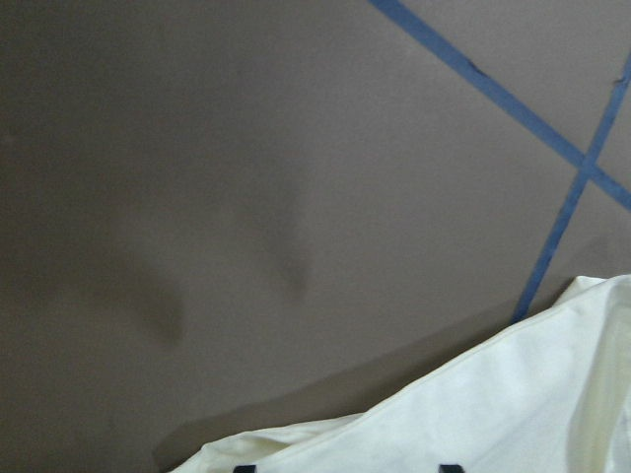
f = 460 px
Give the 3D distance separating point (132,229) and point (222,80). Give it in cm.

About 7.1 centimetres.

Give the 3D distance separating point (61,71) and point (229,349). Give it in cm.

About 13.0 centimetres.

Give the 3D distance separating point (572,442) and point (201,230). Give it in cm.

About 26.5 centimetres.

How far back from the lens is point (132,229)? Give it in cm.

18.5 centimetres.

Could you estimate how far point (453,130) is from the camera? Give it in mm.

231 millimetres.

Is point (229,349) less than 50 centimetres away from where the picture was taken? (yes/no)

yes

